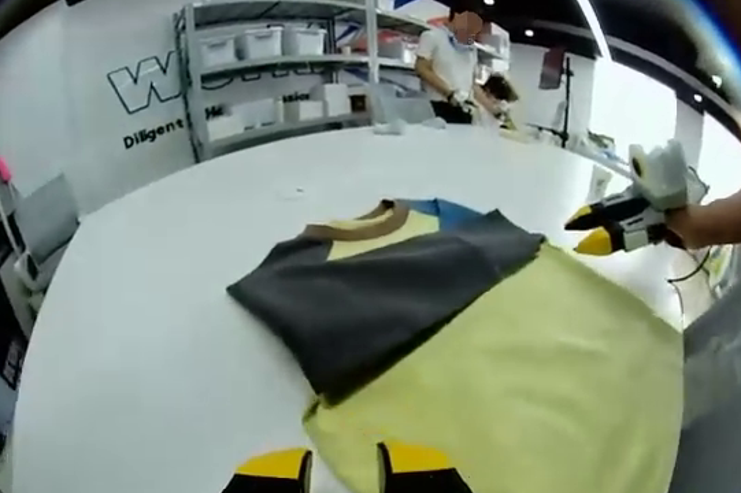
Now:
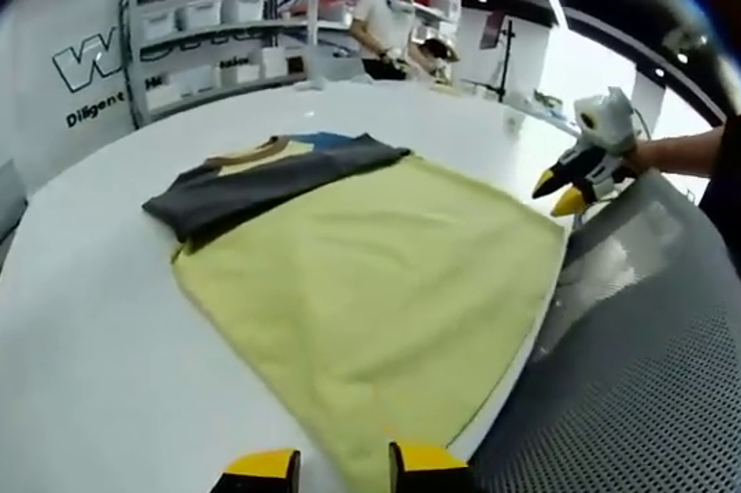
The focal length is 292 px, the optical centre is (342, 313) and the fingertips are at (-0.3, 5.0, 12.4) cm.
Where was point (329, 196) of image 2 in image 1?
[493, 315]
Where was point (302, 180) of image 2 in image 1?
[461, 288]
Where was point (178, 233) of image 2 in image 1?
[304, 363]
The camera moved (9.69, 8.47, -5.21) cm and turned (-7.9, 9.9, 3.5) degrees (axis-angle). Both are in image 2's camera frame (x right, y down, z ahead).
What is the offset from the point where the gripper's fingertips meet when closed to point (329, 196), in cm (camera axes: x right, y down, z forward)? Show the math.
In image 1: (493, 315)
Lens distortion: too large to triangulate
Depth by eye ~ 28.2 cm
Right of the camera ~ -1.3 cm
Down from the camera ~ -12.0 cm
From the fingertips = (right, down, depth) - fingertips = (-1.3, -12.0, 28.2) - (-0.3, 5.0, 12.4) = (-1.0, -17.0, 15.8) cm
Between the fingers? no
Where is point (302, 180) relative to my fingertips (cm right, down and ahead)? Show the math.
In image 1: (461, 288)
Lens distortion: too large to triangulate
Depth by eye ~ 29.5 cm
Right of the camera ~ -4.4 cm
Down from the camera ~ -14.7 cm
From the fingertips = (right, down, depth) - fingertips = (-4.4, -14.7, 29.5) - (-0.3, 5.0, 12.4) = (-4.1, -19.7, 17.1) cm
Between the fingers? no
